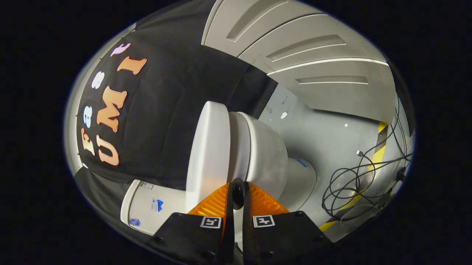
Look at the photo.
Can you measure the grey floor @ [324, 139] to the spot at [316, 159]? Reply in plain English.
My estimate is 10.4 cm.
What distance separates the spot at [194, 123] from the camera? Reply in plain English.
It's roughly 83.9 cm from the lens.
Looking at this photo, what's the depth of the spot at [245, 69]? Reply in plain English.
79.4 cm or so.
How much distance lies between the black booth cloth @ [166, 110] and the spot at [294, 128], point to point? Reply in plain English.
approx 84.0 cm
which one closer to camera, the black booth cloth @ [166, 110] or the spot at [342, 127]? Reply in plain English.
The spot at [342, 127] is in front.
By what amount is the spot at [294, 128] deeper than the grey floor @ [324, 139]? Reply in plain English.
About 16.9 cm.
